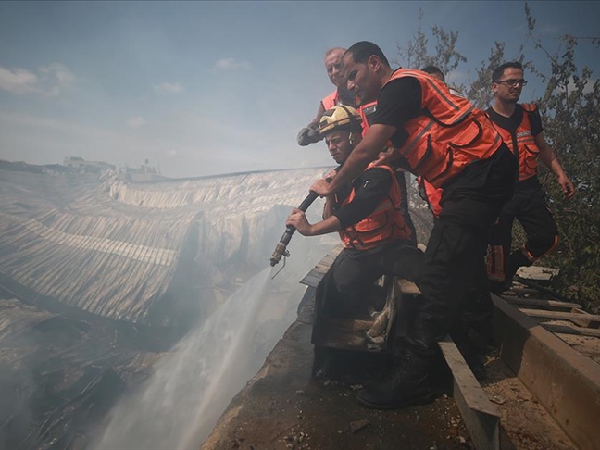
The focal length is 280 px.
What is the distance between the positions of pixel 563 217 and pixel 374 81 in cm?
455

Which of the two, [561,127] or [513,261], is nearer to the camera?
[513,261]

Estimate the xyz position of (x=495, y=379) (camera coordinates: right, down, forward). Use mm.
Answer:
(1561, 1238, 2313)

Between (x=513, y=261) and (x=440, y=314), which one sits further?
(x=513, y=261)

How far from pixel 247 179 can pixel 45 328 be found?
18842 mm

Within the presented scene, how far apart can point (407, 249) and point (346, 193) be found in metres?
0.97

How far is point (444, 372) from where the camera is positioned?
2231 millimetres

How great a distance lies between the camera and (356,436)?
1.82 metres

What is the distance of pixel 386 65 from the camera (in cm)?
260

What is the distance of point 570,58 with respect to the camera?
21.4 feet

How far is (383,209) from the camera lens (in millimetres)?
2882

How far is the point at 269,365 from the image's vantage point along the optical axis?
8.80 ft

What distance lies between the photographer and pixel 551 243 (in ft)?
10.1

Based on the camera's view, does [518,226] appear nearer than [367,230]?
No

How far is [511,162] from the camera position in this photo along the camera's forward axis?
7.07 ft

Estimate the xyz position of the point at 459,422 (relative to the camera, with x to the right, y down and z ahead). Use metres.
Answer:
(1.05, 1.31, 1.90)

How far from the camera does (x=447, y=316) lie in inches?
81.6

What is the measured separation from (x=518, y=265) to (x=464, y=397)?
253 centimetres

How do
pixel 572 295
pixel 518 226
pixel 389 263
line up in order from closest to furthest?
pixel 389 263 < pixel 572 295 < pixel 518 226

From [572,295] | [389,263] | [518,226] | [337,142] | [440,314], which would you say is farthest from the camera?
[518,226]

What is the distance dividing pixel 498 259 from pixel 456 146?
1.87m

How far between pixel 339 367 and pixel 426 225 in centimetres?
639

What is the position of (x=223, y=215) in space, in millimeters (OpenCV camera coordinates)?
(-6282, -792, 22144)
